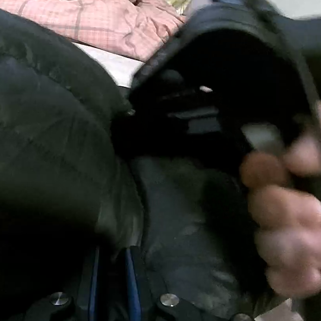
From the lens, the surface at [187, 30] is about 0.086 meters away.
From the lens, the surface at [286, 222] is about 0.086 meters away.
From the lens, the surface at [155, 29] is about 0.503 meters away.
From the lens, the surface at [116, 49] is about 0.418 meters away.
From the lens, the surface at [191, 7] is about 1.149 meters away.
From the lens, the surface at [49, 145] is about 0.100 meters away.
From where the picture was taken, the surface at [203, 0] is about 1.146 meters away.
